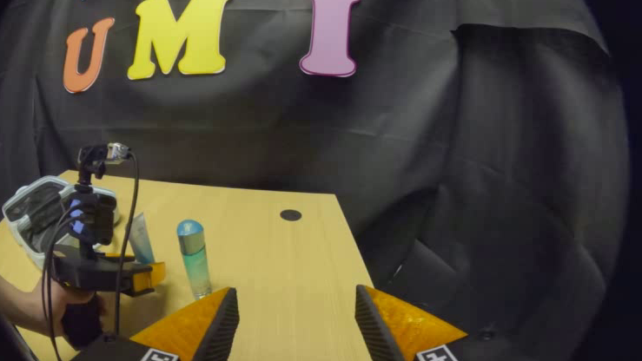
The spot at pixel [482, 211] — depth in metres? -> 0.749
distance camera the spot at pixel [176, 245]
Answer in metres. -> 0.497
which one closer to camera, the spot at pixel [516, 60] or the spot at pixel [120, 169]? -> spot at pixel [516, 60]
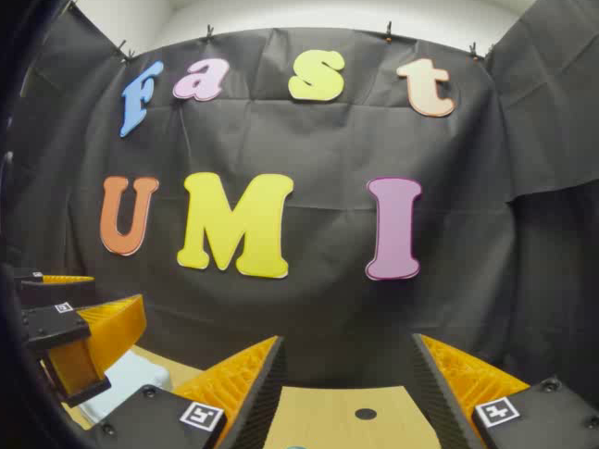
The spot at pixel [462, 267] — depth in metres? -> 0.743
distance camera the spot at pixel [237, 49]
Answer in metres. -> 0.938
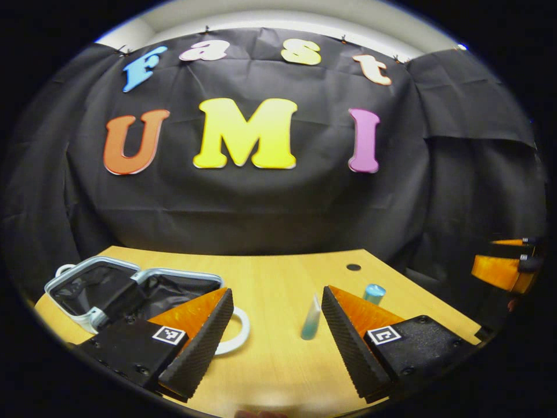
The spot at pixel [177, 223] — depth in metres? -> 0.635
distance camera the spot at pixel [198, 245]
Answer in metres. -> 0.666
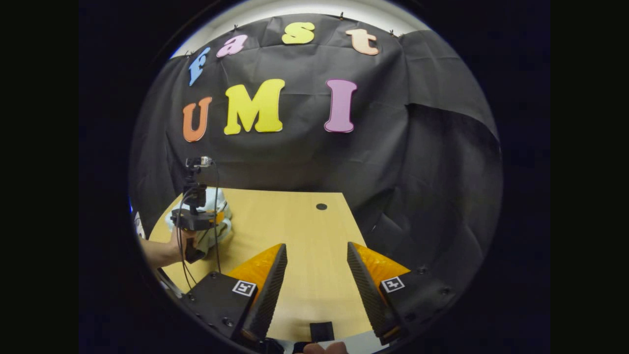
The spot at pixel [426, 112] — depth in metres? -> 0.620
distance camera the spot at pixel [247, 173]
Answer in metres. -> 0.815
